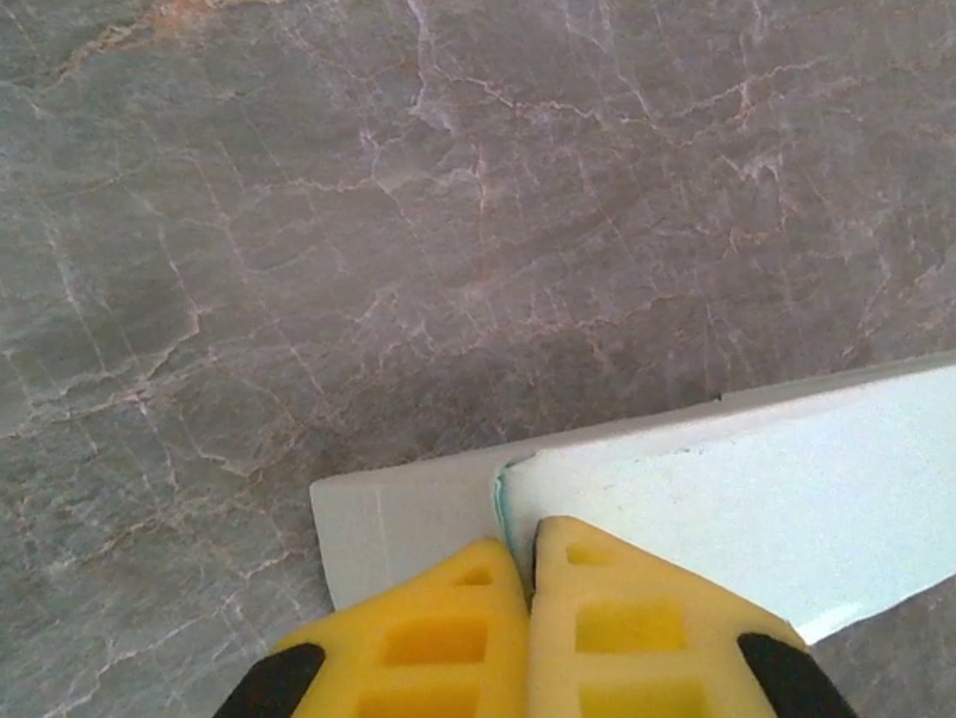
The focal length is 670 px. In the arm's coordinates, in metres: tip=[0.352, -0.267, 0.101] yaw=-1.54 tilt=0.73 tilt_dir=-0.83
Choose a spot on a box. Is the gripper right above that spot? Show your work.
Box: pixel (805, 485)
Spot straight below the gripper: (433, 508)
Offset right in the image ≈ 0.056 m
Offset up in the image ≈ 0.003 m
Image right, in the arm's axes = (cos(yaw), sin(yaw)) = (cos(-1.54), sin(-1.54)) = (0.031, -1.000)
Image up, in the arm's axes = (-sin(yaw), cos(yaw)) = (1.000, 0.031)
Move = offset right × image right + offset up × image up = 0.056 × (0.031, -1.000) + 0.003 × (1.000, 0.031) = (0.005, -0.056) m
New position = tip + move = (0.352, -0.267) + (0.005, -0.056) = (0.357, -0.323) m
Length of the move = √(0.005² + (-0.056)²) = 0.056 m
Lined up (within 0.02 m)? 0.056 ≥ 0.02, so no
